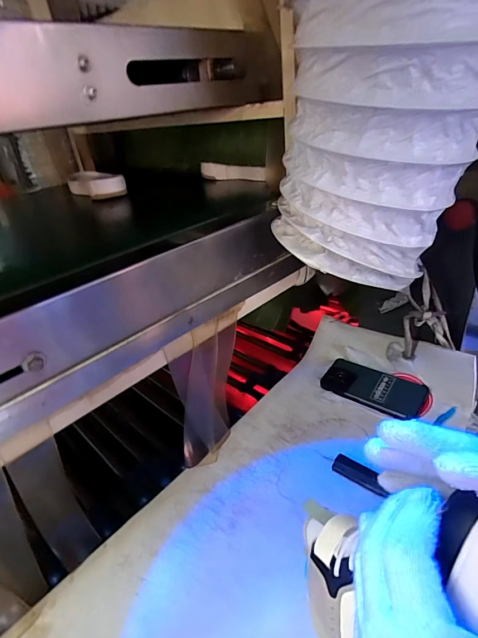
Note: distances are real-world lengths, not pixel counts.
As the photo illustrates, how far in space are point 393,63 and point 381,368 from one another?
1.591ft

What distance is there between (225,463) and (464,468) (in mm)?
404

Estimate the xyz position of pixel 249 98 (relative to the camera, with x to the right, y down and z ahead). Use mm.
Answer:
(15, -330, 536)

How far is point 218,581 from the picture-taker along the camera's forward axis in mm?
415

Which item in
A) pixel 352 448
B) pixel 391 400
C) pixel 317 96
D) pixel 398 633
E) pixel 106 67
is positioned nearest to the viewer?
pixel 398 633

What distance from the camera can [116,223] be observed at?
774 mm

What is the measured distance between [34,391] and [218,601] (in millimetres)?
306

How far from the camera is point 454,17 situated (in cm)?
28.4

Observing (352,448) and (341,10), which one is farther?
(352,448)

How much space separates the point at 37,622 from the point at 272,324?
2.140 ft

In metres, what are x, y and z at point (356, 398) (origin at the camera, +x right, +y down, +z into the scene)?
(0.200, 0.136, 0.611)

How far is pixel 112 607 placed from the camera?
1.318 ft

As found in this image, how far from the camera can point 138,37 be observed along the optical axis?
400 millimetres

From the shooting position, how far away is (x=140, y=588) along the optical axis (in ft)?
1.360

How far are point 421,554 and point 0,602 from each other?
1.400ft

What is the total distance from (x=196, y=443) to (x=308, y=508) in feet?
0.703

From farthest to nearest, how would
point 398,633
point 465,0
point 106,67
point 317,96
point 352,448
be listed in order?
point 352,448, point 106,67, point 317,96, point 465,0, point 398,633

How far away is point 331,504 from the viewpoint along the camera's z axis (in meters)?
0.473

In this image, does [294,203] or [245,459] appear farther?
[245,459]

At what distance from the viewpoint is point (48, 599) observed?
0.412 meters

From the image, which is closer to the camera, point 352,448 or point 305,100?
point 305,100

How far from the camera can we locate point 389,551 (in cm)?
20.5

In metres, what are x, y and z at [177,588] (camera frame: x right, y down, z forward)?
(-0.071, 0.310, 0.411)
